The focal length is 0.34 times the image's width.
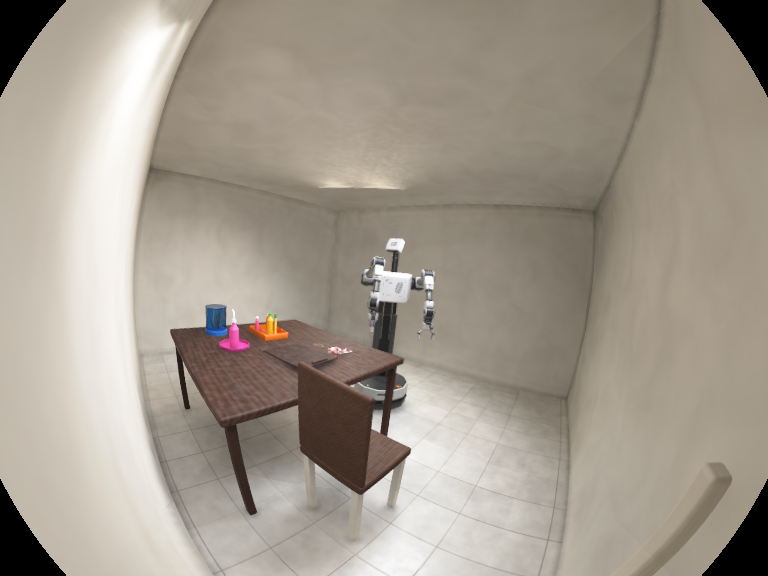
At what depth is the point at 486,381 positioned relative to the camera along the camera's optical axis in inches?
127.14

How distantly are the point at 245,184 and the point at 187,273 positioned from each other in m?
1.524

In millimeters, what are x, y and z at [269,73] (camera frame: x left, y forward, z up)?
(644, 996, 1206)

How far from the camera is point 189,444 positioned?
1.259 meters

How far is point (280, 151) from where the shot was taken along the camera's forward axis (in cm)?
213.8

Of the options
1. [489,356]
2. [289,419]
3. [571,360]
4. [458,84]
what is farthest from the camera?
[489,356]

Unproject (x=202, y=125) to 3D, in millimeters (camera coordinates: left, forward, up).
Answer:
(1485, 1446, 1329)

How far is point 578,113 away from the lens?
950mm

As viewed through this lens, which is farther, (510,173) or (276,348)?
(510,173)

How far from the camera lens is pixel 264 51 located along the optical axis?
2.646 feet

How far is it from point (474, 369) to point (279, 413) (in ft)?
8.459

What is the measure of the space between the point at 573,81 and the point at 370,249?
390.9 centimetres

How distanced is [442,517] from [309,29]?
261.0cm

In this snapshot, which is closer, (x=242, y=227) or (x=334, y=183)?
(x=334, y=183)

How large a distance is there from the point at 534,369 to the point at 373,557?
289.3 centimetres

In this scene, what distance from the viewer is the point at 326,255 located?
15.898ft

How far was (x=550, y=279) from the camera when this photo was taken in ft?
9.043

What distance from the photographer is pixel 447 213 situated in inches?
141.53

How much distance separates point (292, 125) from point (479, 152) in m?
1.515

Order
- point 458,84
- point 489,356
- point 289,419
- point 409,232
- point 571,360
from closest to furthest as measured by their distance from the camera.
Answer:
point 458,84 < point 289,419 < point 571,360 < point 489,356 < point 409,232

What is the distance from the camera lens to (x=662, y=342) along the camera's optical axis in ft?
1.969

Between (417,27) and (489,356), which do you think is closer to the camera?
(417,27)

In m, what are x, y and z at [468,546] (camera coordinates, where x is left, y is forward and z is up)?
(-0.449, 0.824, -1.374)
